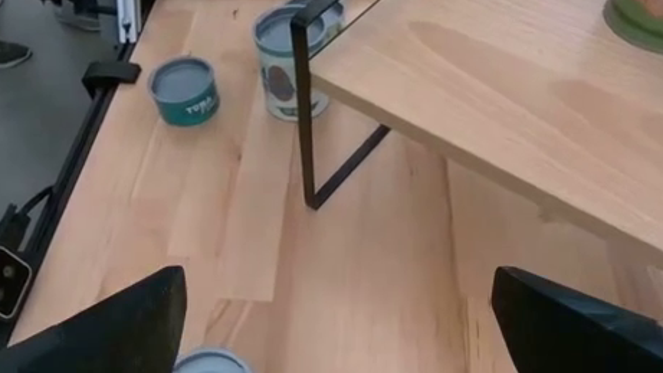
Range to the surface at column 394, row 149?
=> 427 mm
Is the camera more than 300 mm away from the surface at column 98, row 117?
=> yep
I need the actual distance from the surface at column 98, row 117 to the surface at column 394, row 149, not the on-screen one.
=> 296 mm
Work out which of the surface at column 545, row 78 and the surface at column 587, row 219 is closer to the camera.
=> the surface at column 587, row 219
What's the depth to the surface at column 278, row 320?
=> 334 mm
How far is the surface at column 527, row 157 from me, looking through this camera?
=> 233 mm
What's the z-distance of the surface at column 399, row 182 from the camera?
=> 405 mm
